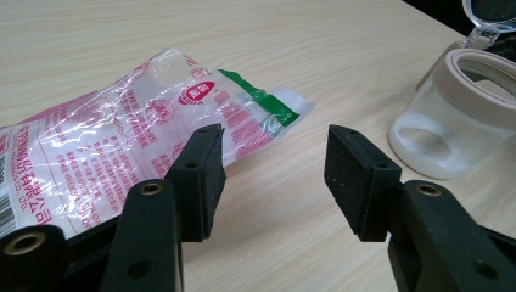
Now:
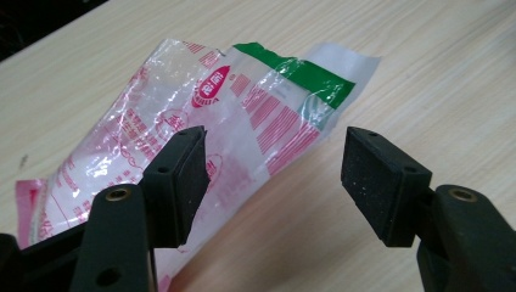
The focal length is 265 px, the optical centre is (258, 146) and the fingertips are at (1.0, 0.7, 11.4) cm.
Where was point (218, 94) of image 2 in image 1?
[203, 99]
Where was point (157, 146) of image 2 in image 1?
[144, 124]
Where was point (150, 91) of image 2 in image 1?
[148, 82]
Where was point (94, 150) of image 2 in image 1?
[90, 111]
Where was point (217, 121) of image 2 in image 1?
[198, 116]
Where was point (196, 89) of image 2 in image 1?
[184, 91]
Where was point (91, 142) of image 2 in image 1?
[89, 105]
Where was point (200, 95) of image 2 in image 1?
[187, 96]
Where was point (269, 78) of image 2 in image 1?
[244, 98]
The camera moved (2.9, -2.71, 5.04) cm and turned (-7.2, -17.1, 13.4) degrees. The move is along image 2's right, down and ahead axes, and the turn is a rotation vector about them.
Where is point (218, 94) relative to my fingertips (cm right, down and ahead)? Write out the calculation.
In image 1: (203, 99)
Lens distortion: small
Corrected for the turn = (203, 99) rotated by (7.2, 17.1, -13.4) degrees = (269, 70)
Disparity in x = 269 − 218 = 51 px
Pixels from centre = 269 − 258 = 11 px
Depth = (focal length × move right − pixels from centre × move ahead) / disparity = (265 × 2.9 − 11 × 5.04) / 51 = (768.5 − 55.44) / 51 = 713.06 / 51 = 14.0 cm
Right of the camera = (x − centre x) × depth / focal length = (218 − 258) × 14.0 / 265 = -2.1 cm
Down from the camera = (y − centre y) × depth / focal length = (94 − 146) × 14.0 / 265 = -2.7 cm
From the fingertips = (right, down, depth) − fingertips = (-2.1, -2.7, 14.0) − (1.0, 0.7, 11.4) = (-3.1, -3.4, 2.6) cm
Would the fingertips close on that exact spot? no
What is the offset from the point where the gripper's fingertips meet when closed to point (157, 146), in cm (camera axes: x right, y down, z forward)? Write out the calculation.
In image 1: (144, 124)
Lens distortion: small
Corrected for the turn = (144, 124) rotated by (7.2, 17.1, -13.4) degrees = (222, 110)
Disparity in x = 222 − 157 = 65 px
Pixels from centre = 222 − 258 = -36 px
Depth = (focal length × move right − pixels from centre × move ahead) / disparity = (265 × 2.9 − (-36) × 5.04) / 65 = (768.5 − (-181.44)) / 65 = 949.94 / 65 = 14.6 cm
Right of the camera = (x − centre x) × depth / focal length = (157 − 258) × 14.6 / 265 = -5.6 cm
Down from the camera = (y − centre y) × depth / focal length = (146 − 146) × 14.6 / 265 = 0.0 cm
From the fingertips = (right, down, depth) − fingertips = (-5.6, 0.0, 14.6) − (1.0, 0.7, 11.4) = (-6.6, -0.7, 3.2) cm
Would the fingertips close on that exact spot? no
